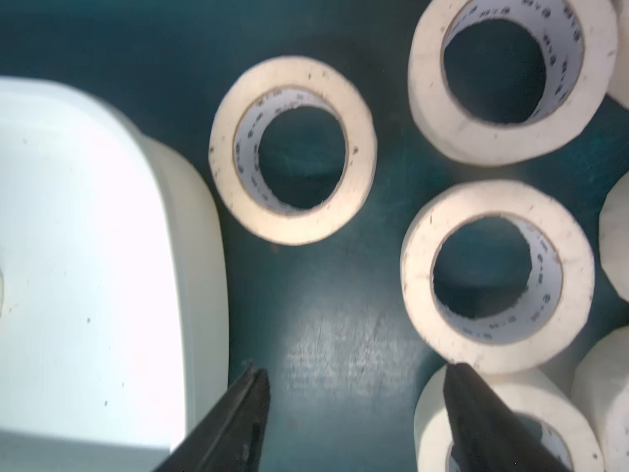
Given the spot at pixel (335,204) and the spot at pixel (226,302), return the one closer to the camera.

The nearer one is the spot at pixel (335,204).

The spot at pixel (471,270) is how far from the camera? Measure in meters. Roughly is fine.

It's about 0.21 metres away.

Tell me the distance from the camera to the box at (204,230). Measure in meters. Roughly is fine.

About 0.21 metres from the camera.

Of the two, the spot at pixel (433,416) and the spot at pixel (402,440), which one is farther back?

It's the spot at pixel (402,440).

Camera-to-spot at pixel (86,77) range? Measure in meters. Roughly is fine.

It's 0.27 metres away.

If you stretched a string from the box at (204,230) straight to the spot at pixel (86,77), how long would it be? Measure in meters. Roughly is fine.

Around 0.18 metres, point to point.

